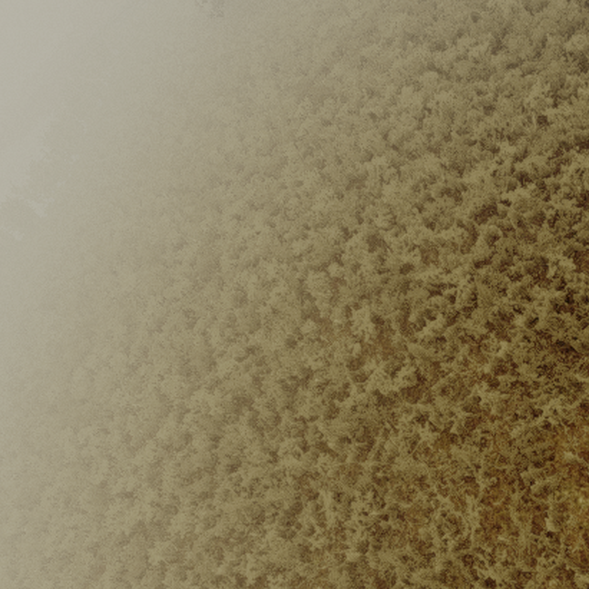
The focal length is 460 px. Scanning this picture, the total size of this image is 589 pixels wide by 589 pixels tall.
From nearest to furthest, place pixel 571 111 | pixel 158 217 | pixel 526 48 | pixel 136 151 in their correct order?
pixel 571 111
pixel 526 48
pixel 158 217
pixel 136 151

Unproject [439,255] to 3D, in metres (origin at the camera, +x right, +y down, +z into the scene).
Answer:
(2.76, -0.73, 8.57)

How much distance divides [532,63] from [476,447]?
7.91 meters

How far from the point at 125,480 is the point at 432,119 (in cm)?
1113

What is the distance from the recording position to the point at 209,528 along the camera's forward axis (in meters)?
9.31

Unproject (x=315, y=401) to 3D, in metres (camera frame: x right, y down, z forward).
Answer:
(0.44, 2.12, 9.04)

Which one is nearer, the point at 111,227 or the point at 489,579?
the point at 489,579

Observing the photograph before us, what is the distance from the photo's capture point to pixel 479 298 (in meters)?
7.33

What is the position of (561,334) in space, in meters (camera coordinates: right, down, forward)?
(3.79, 0.57, 6.32)

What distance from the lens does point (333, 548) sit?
24.8ft

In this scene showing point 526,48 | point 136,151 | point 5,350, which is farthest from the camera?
point 136,151

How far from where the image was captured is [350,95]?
12.6 metres

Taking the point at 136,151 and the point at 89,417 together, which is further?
the point at 136,151

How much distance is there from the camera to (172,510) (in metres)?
10.1

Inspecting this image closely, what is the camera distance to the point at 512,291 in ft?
24.0

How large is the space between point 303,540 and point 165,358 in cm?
630

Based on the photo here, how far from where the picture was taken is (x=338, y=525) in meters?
7.66

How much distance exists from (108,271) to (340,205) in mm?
10734

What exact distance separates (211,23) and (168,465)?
2242 cm

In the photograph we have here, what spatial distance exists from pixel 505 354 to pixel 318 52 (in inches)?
456

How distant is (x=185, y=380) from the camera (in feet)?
37.9

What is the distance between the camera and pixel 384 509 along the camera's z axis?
6.96 meters
